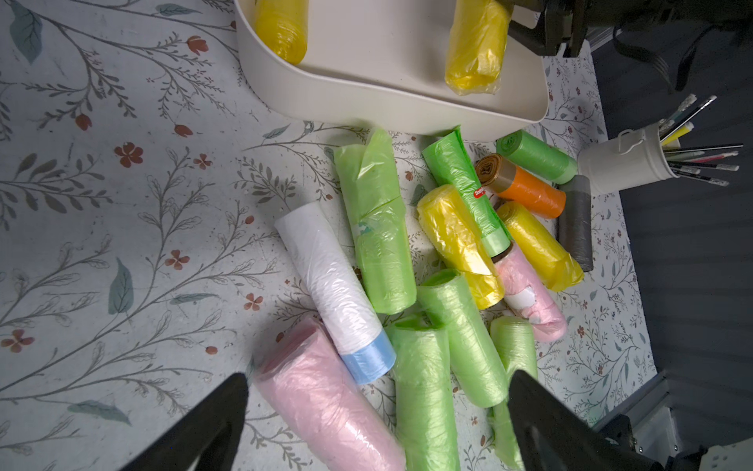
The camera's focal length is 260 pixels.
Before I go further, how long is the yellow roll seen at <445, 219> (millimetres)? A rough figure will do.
134
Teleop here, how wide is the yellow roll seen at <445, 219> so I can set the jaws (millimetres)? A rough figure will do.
45
